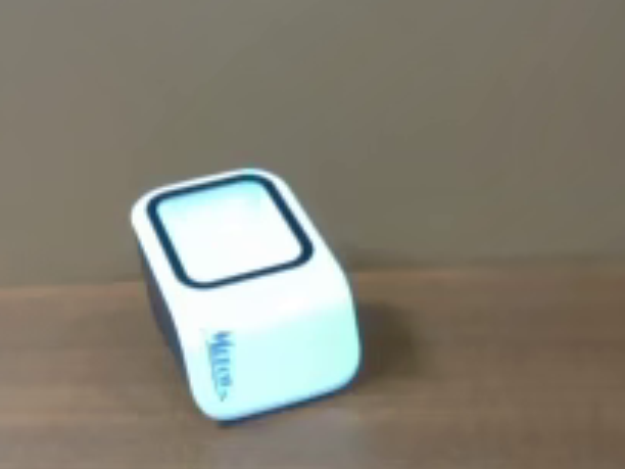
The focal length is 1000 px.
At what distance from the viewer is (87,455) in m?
0.473

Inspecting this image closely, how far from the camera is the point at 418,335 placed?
21.66 inches

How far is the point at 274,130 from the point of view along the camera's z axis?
2.009ft

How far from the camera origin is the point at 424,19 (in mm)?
575

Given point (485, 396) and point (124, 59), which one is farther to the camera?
point (124, 59)

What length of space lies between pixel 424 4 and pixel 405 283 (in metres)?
0.164

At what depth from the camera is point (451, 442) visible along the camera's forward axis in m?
0.453

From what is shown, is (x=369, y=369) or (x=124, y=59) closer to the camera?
(x=369, y=369)

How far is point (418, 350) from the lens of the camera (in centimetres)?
53.5

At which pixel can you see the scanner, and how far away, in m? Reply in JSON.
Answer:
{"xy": [243, 295], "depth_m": 0.483}

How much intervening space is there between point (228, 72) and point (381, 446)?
25.6cm

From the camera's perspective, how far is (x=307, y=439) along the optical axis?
466 mm

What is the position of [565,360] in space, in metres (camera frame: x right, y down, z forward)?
(0.128, 0.065, 0.513)

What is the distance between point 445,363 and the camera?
0.522 meters

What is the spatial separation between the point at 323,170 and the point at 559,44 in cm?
15.4

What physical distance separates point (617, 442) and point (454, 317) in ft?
0.480

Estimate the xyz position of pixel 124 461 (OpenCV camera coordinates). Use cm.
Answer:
(-9.0, 10.9, 46.4)

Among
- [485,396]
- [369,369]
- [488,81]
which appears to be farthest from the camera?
[488,81]
